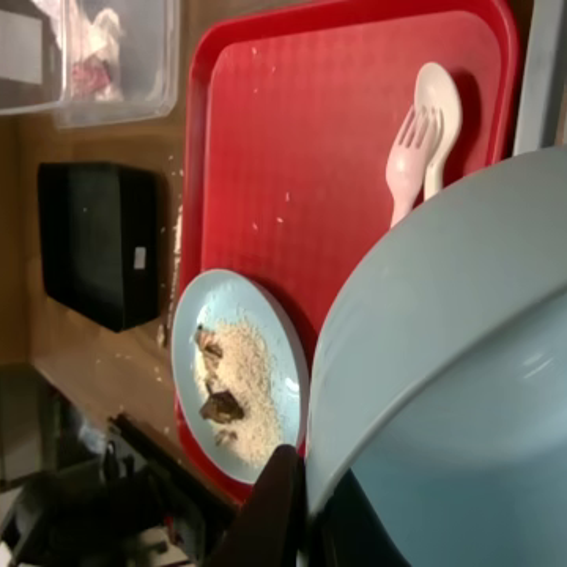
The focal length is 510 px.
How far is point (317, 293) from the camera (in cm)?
37.8
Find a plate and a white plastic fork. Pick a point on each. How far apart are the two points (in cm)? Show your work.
Plate: pixel (222, 300), depth ≈ 45.4 cm
White plastic fork: pixel (411, 150), depth ≈ 29.2 cm
Gap in the image plane ≈ 16.3 cm
Depth gap = 45.4 - 29.2 = 16.2 cm
Straight-line distance = sqrt(gap in the image plane^2 + depth gap^2) = sqrt(16.3^2 + 16.2^2) = 23.0 cm
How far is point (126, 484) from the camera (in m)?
0.515
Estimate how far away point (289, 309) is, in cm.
40.2
